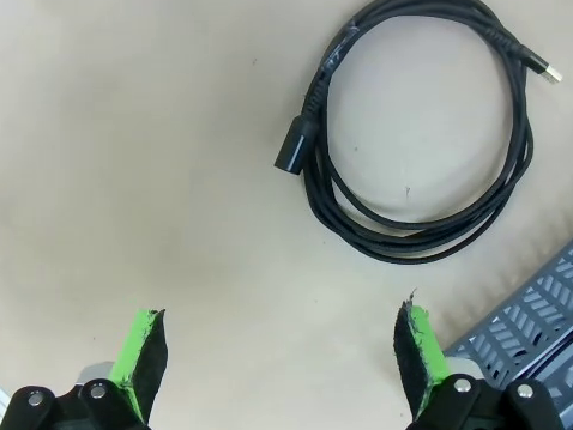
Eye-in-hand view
<question>In terms of distance to the camera, which is greater: the spot at (46,347) or the spot at (7,32)?</question>
<answer>spot at (46,347)</answer>
<question>Pick the farther one: the spot at (18,86) or the spot at (106,316).</question>
<answer>spot at (106,316)</answer>
<question>Estimate how far from the lens the spot at (369,259) is. [cm] No need to be exact.</question>
<answer>29</answer>
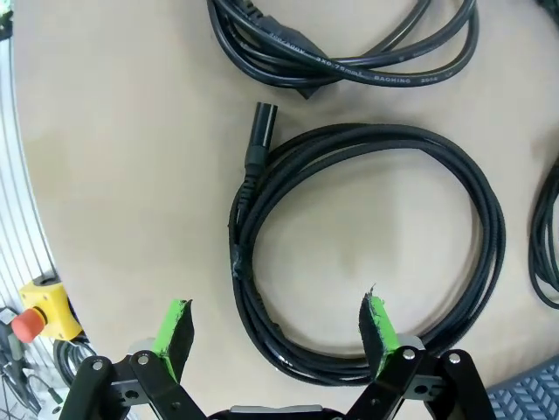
<question>In terms of distance to the camera, which is greater: the spot at (200,295) or the yellow emergency-stop box seen at (40,308)?</question>
<answer>yellow emergency-stop box seen at (40,308)</answer>
<question>Estimate how far from the lens the spot at (504,262) is. [cm] No need to be exact.</question>
<answer>17</answer>
